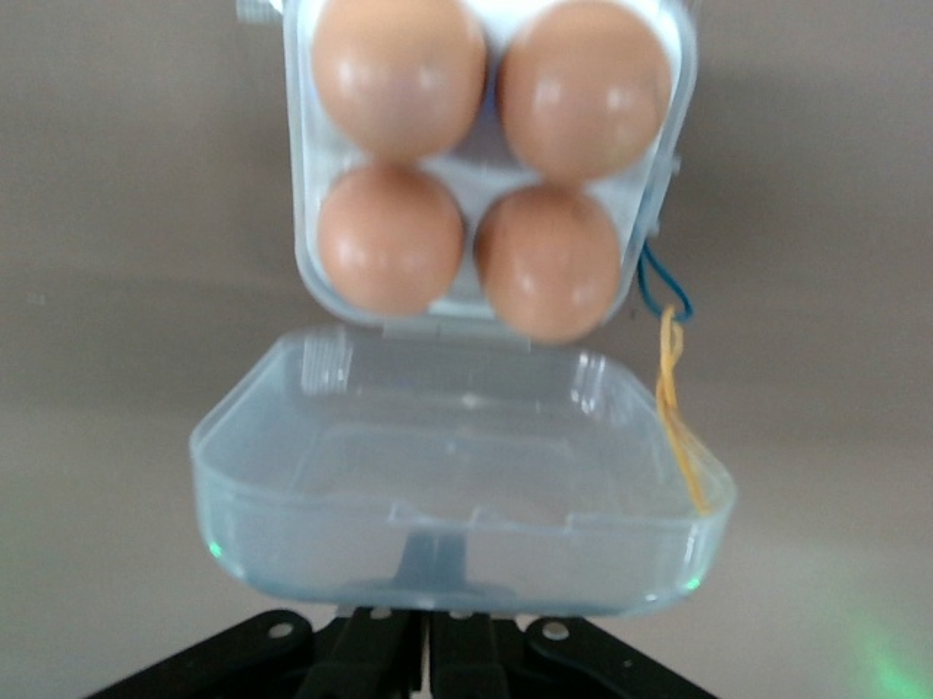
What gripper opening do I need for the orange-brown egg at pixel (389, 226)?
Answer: Something like 39 mm.
